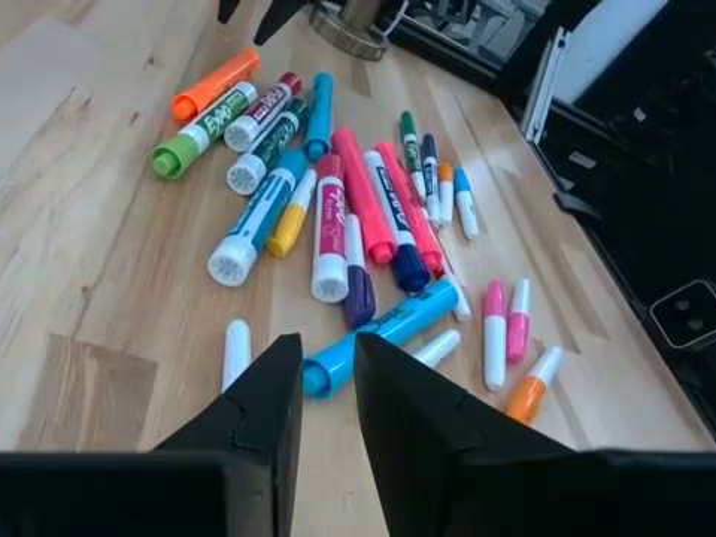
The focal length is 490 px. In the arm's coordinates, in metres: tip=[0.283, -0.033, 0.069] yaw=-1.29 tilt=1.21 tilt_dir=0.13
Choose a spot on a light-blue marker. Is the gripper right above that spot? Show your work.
Light-blue marker: at (399, 325)
Going straight down, the gripper lands at: (227, 500)
Offset right in the picture ≈ 0.072 m
Offset up in the picture ≈ 0.087 m
Picture right, in the arm's axes = (cos(yaw), sin(yaw)) = (cos(-1.29), sin(-1.29)) = (0.277, -0.961)
Picture up, in the arm's axes = (-sin(yaw), cos(yaw)) = (0.961, 0.277)
Move = offset right · picture right + offset up · picture up = 0.072 · (0.277, -0.961) + 0.087 · (0.961, 0.277) = (0.104, -0.045) m
Goal = tip + move = (0.283, -0.033) + (0.104, -0.045) = (0.387, -0.078) m
Distance to move = √(0.104² + (-0.045)²) = 0.113 m
Lined up (within 0.02 m)? 0.113 ≥ 0.02, so no
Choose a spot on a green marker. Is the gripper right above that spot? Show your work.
Green marker: at (176, 151)
Going straight down, the gripper lands at: (227, 500)
Offset right in the picture ≈ -0.052 m
Offset up in the picture ≈ 0.161 m
Picture right, in the arm's axes = (cos(yaw), sin(yaw)) = (cos(-1.29), sin(-1.29)) = (0.277, -0.961)
Picture up, in the arm's axes = (-sin(yaw), cos(yaw)) = (0.961, 0.277)
Move = offset right · picture right + offset up · picture up = -0.052 · (0.277, -0.961) + 0.161 · (0.961, 0.277) = (0.140, 0.095) m
Goal = tip + move = (0.283, -0.033) + (0.140, 0.095) = (0.423, 0.062) m
Distance to move = √(0.140² + 0.095²) = 0.169 m
Lined up (within 0.02 m)? 0.169 ≥ 0.02, so no
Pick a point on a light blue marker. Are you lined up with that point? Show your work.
Light blue marker: at (233, 258)
Going straight down, the gripper lands at: (227, 500)
Offset right in the picture ≈ -0.013 m
Offset up in the picture ≈ 0.095 m
Picture right, in the arm's axes = (cos(yaw), sin(yaw)) = (cos(-1.29), sin(-1.29)) = (0.277, -0.961)
Picture up, in the arm's axes = (-sin(yaw), cos(yaw)) = (0.961, 0.277)
Move = offset right · picture right + offset up · picture up = -0.013 · (0.277, -0.961) + 0.095 · (0.961, 0.277) = (0.088, 0.039) m
Goal = tip + move = (0.283, -0.033) + (0.088, 0.039) = (0.371, 0.006) m
Distance to move = √(0.088² + 0.039²) = 0.096 m
Lined up (within 0.02 m)? 0.096 ≥ 0.02, so no
